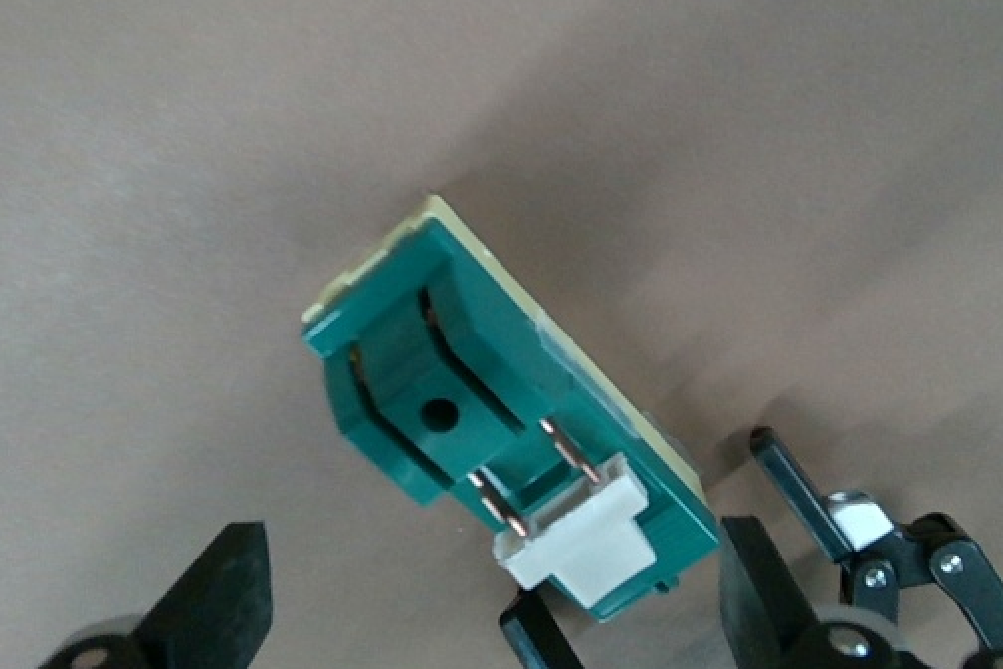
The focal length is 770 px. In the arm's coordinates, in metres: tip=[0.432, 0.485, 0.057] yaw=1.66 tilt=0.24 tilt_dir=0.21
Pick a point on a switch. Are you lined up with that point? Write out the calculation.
Switch: at (472, 399)
Going straight down, the gripper lands at: (497, 467)
Error right in the picture ≈ -0.005 m
Error up in the picture ≈ 0.026 m
Picture right, in the arm's axes = (cos(yaw), sin(yaw)) = (cos(1.66), sin(1.66)) = (-0.089, 0.996)
Picture up, in the arm's axes = (-sin(yaw), cos(yaw)) = (-0.996, -0.089)
Move = error right × picture right + error up × picture up = -0.005 × (-0.089, 0.996) + 0.026 × (-0.996, -0.089) = (-0.025, -0.007) m
Goal = tip + move = (0.432, 0.485) + (-0.025, -0.007) = (0.407, 0.478) m
Distance to move = √((-0.025)² + (-0.007)²) = 0.026 m
Lined up (within 0.02 m)? 0.026 ≥ 0.02, so no
